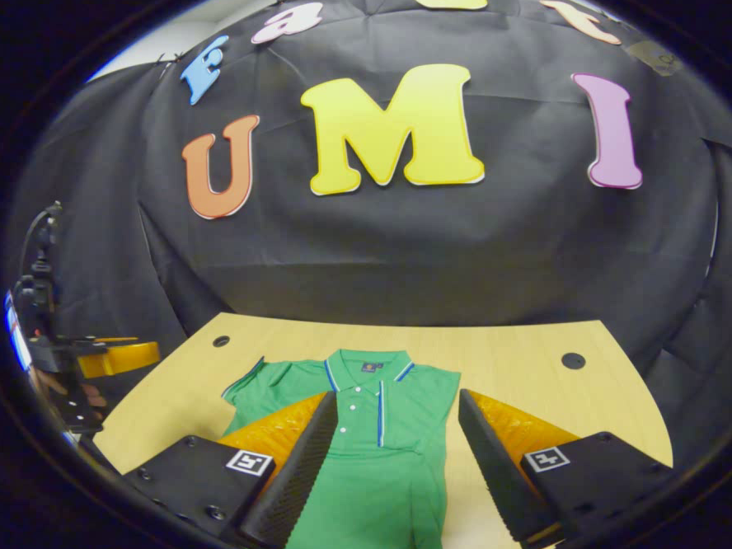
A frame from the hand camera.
Query: Roughly how far is the spot at pixel (602,326) from the spot at pixel (367,156) in the actual scene?
Result: 71.2 cm
Query: Compute the norm of the vector from the spot at pixel (195,171) to the spot at pixel (361,326).
Result: 68.7 cm
Query: What's the length of the vector from the spot at pixel (564,198) to the spot at pixel (426,391)?
Result: 49.2 cm
Query: Estimate the distance from the camera to the spot at pixel (367,156).
Result: 46.9 cm
Query: For this image, determine the depth of the spot at pixel (602,326).
Result: 43.6 cm
Query: Determine whether the spot at pixel (444,470) is located at a distance greater than 55 cm from the camera.
Result: no
Query: Looking at this photo, what's the depth of the spot at pixel (361,326)?
Result: 64.9 cm
Query: For this image, determine the depth of the spot at pixel (195,171).
Result: 57.4 cm
